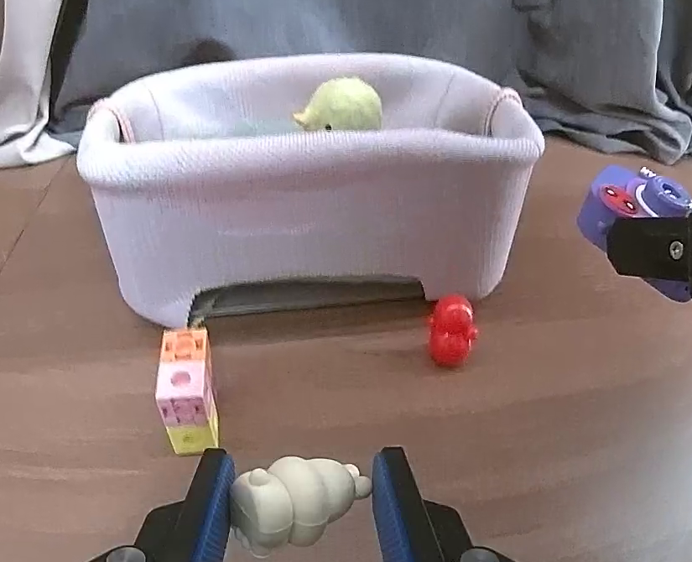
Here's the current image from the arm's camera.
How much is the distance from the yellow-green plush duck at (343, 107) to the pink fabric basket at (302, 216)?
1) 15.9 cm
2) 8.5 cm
2)
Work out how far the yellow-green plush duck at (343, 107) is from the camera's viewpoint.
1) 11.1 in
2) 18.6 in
1)
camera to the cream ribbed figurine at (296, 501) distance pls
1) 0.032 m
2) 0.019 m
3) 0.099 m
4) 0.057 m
3)
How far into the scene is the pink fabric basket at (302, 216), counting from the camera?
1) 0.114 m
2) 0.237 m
2)
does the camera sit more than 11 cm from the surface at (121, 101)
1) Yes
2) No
1)
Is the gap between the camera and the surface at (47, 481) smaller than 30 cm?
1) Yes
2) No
1)
